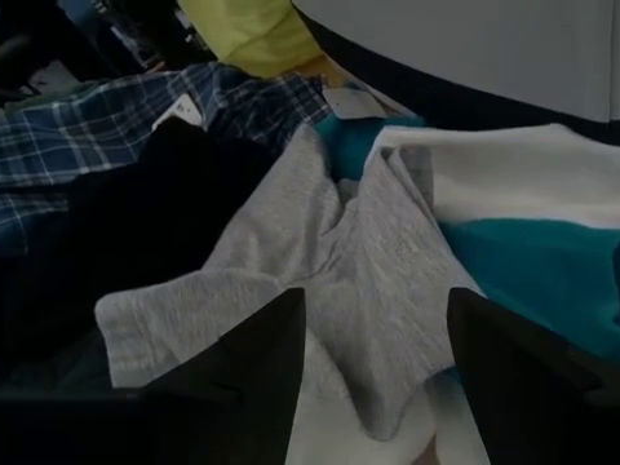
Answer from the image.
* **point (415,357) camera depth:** 12.1 cm
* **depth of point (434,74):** 19.5 cm
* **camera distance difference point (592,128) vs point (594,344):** 2.4 cm
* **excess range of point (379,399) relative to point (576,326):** 2.0 cm
